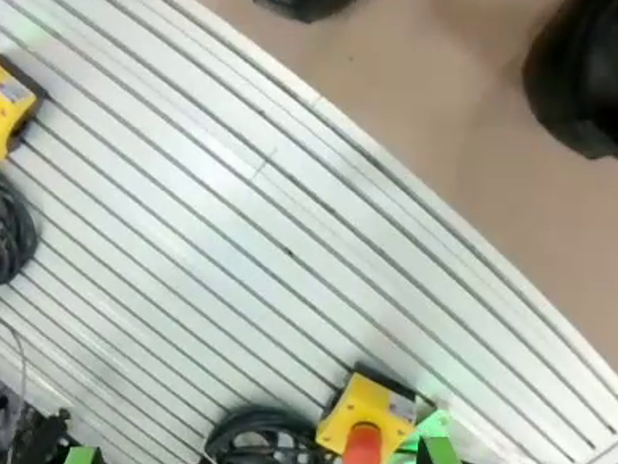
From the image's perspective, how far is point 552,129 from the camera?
26.6 cm

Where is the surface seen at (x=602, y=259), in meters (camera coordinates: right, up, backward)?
(0.193, -0.014, -0.347)

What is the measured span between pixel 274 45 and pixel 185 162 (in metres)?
0.222

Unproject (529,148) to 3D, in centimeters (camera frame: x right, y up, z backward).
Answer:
(13.3, 5.2, -33.1)

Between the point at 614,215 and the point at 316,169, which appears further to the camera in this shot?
the point at 316,169

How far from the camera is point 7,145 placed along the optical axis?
52.0 cm

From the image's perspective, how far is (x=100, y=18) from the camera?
0.486 m

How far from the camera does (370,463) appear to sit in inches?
19.69

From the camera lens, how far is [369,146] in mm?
490

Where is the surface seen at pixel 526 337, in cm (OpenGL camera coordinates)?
(21.4, -9.9, -53.3)

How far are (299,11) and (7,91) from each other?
361 millimetres

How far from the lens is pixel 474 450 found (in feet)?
1.950

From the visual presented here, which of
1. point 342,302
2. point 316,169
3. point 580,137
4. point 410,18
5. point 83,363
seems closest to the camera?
point 580,137

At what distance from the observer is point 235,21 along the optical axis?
1.094ft

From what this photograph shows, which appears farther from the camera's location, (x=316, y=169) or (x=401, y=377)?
(x=401, y=377)

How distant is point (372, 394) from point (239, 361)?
0.156 m

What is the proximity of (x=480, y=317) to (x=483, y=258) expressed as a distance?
0.197ft

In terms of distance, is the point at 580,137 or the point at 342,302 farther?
the point at 342,302

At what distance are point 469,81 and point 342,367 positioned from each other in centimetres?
35.3

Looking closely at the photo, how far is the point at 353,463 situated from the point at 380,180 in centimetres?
25.6

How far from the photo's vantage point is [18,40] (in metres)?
0.510

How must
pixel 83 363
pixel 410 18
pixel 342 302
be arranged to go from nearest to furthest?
pixel 410 18, pixel 342 302, pixel 83 363

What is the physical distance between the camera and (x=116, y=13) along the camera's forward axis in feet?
1.580
